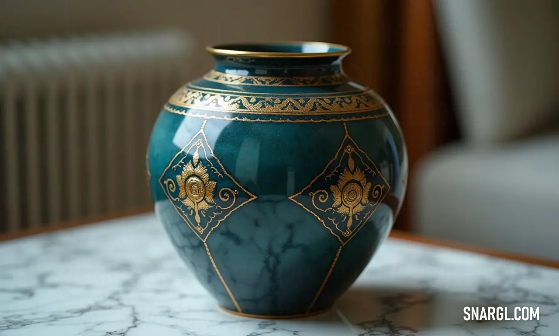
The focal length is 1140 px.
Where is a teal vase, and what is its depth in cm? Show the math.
Pixel: (277, 176)
Edge pixels: (274, 44), (279, 317)
Size in the image = √((279 - 274)² + (317 - 44)²) = 273 px
True size ≈ 23.3 cm
Depth = focal length × true size / size in the image = 1140 × 23.3 / 273 = 97.3 cm
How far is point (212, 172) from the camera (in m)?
0.951
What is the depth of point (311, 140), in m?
0.945
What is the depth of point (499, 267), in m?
1.189
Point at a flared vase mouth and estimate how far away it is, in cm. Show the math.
Pixel: (279, 49)
Edge pixels: (205, 49), (350, 49)
Size in the image = 350 - 205 = 145 px
True size ≈ 13.7 cm
Depth = focal length × true size / size in the image = 1140 × 13.7 / 145 = 107.7 cm
